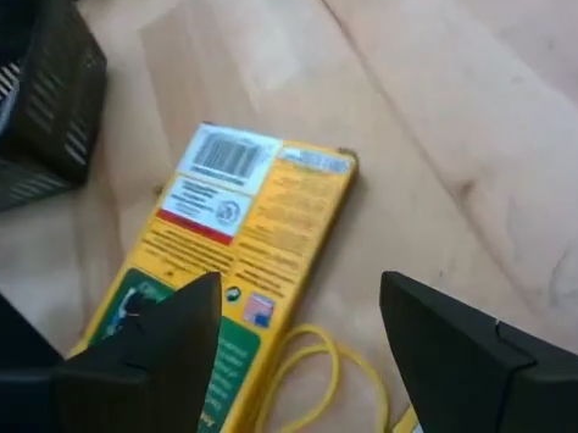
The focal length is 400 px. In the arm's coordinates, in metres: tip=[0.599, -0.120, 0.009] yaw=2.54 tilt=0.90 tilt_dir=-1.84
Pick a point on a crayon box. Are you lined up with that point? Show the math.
Crayon box: at (238, 257)
Where the gripper would land, going straight down: (322, 303)
Gap right in the picture ≈ -0.026 m
Gap up in the picture ≈ 0.017 m
Picture right, in the arm's axes = (cos(yaw), sin(yaw)) = (cos(2.54), sin(2.54)) = (-0.824, 0.566)
Picture up, in the arm's axes = (-sin(yaw), cos(yaw)) = (-0.566, -0.824)
Move = gap right × picture right + gap up × picture up = -0.026 × (-0.824, 0.566) + 0.017 × (-0.566, -0.824) = (0.012, -0.029) m
New position = tip + move = (0.599, -0.120) + (0.012, -0.029) = (0.611, -0.149) m
Distance to move = √(0.012² + (-0.029)²) = 0.031 m
Lined up (within 0.02 m)? 0.031 ≥ 0.02, so no
